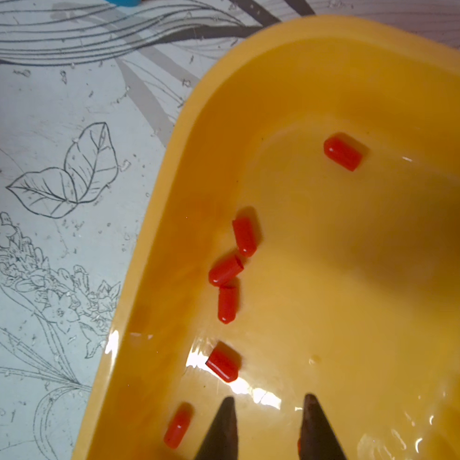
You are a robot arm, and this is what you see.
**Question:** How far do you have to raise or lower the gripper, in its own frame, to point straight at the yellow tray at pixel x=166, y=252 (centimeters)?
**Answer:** up: 3.1 cm

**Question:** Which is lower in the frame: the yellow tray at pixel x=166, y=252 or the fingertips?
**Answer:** the fingertips

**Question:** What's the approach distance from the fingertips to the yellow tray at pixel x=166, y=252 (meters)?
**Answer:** 0.039 m

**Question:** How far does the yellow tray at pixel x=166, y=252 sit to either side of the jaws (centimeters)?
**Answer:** left: 3.8 cm

